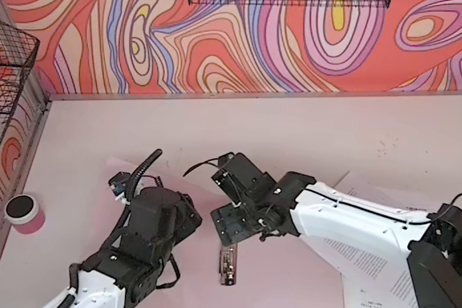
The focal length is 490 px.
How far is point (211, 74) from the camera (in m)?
1.236
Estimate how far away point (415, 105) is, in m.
1.263
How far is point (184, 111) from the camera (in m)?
1.261
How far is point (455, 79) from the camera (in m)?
1.270
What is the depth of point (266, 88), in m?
1.266
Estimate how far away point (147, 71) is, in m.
1.221
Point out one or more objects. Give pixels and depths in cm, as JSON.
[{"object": "pink tape roll", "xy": [20, 209], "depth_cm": 95.3}]
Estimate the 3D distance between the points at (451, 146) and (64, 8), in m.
0.937
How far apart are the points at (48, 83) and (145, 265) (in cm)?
77.7
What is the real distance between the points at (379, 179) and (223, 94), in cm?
45.8
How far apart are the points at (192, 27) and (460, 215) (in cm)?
78.1
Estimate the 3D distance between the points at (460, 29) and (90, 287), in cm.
99.7
